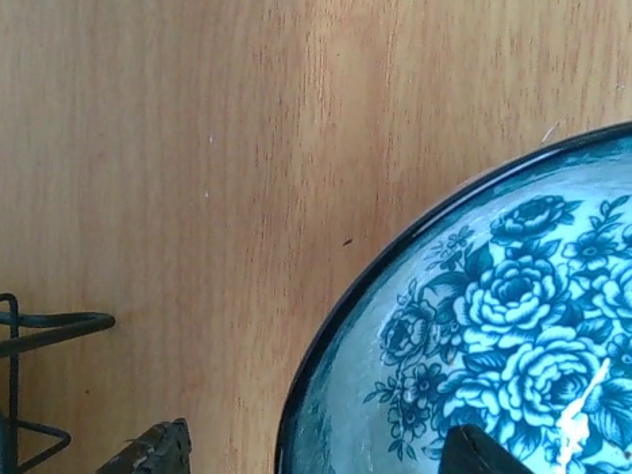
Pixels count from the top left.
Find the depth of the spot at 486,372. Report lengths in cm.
13.5

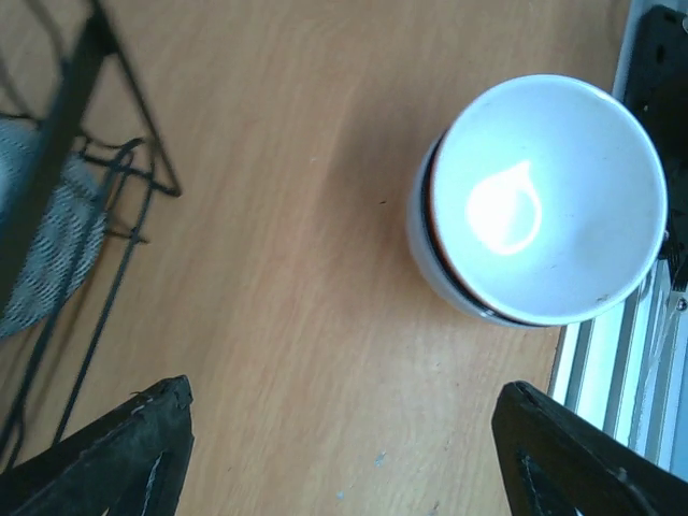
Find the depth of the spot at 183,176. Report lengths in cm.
26.3

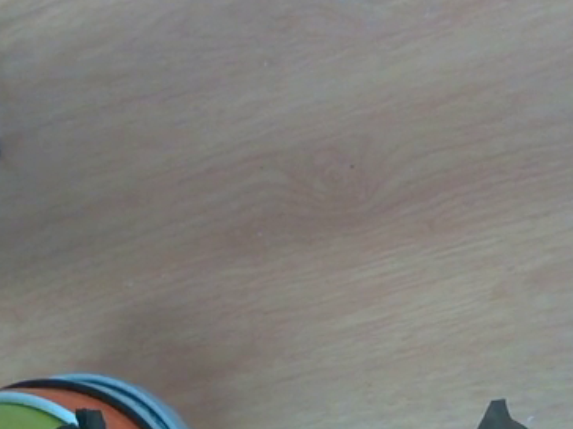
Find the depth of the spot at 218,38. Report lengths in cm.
36.9

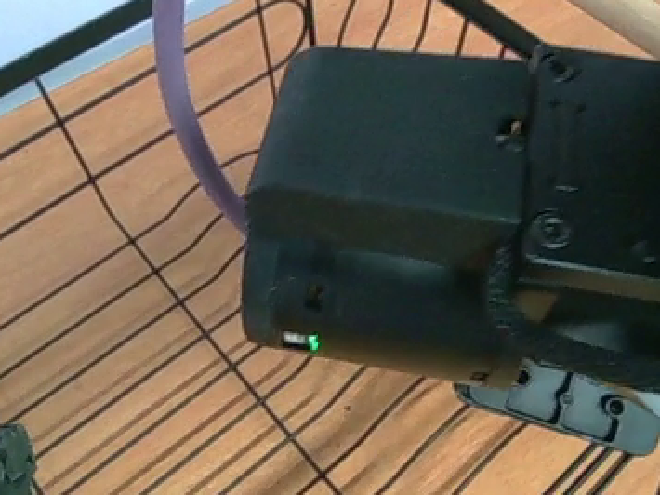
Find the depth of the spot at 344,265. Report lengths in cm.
14.4

